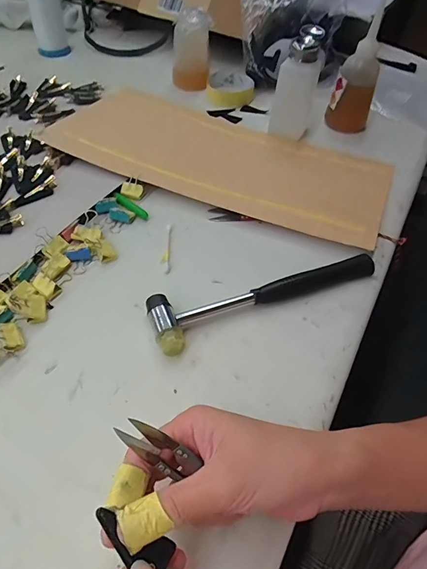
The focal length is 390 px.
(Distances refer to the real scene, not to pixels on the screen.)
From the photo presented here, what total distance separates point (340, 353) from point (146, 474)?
208 millimetres

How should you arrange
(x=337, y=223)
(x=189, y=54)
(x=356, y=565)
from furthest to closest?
1. (x=189, y=54)
2. (x=337, y=223)
3. (x=356, y=565)

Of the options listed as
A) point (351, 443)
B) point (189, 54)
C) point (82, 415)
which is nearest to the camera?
point (351, 443)

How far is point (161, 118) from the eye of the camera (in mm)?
602

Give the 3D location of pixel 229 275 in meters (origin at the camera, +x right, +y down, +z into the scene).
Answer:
(0.017, -0.010, 0.410)

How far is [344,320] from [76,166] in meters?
0.38

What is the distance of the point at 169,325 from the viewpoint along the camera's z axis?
0.34 metres

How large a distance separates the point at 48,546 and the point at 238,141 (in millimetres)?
534

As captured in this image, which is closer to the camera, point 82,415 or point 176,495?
point 176,495

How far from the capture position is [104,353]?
13.62 inches

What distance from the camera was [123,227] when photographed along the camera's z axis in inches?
17.89

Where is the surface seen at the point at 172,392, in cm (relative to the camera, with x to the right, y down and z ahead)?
(-3.4, 9.1, 32.5)

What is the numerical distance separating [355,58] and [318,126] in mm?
101

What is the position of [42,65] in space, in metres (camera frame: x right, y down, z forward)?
(-0.301, -0.386, 0.681)

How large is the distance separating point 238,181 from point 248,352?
0.34 metres

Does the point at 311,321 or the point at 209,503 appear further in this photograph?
the point at 311,321

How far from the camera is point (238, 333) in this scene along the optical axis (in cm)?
35.9

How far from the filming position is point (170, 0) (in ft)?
2.31

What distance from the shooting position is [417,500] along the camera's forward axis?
0.861 feet

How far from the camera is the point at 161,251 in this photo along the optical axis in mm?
427

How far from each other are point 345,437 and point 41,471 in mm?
220

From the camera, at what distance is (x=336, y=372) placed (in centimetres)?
34.3
